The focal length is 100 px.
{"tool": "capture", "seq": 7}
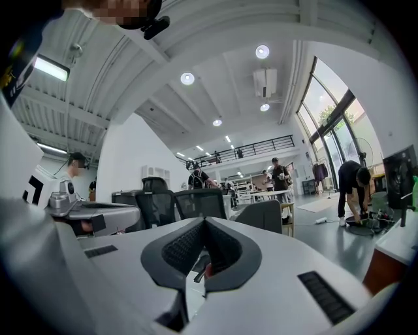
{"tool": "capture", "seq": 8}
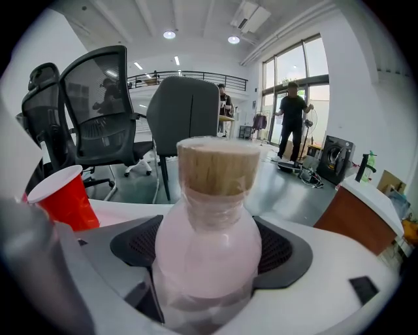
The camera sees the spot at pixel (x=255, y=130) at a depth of 3.9 m.
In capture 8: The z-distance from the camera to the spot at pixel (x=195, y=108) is 0.5 m.
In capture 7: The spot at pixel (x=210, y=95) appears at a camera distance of 3.8 m.
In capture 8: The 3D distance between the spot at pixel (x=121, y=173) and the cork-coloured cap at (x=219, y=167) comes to 1.5 m.
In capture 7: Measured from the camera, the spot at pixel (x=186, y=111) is 4.5 m away.
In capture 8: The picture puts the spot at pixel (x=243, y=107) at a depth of 4.5 m.
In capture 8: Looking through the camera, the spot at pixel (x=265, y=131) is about 3.8 m away.
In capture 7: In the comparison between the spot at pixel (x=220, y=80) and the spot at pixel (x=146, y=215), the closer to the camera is the spot at pixel (x=146, y=215).
